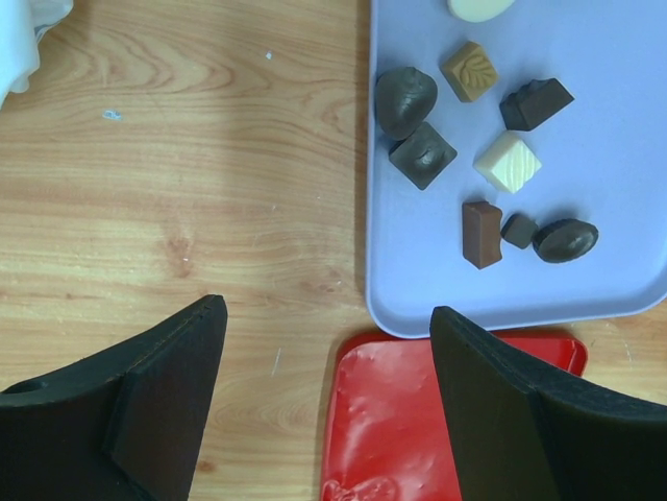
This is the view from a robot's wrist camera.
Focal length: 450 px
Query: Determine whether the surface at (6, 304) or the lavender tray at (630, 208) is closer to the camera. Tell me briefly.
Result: the surface at (6, 304)
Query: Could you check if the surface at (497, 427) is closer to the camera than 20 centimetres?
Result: Yes.
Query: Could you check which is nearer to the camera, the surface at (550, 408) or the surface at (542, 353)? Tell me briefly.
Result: Closer: the surface at (550, 408)
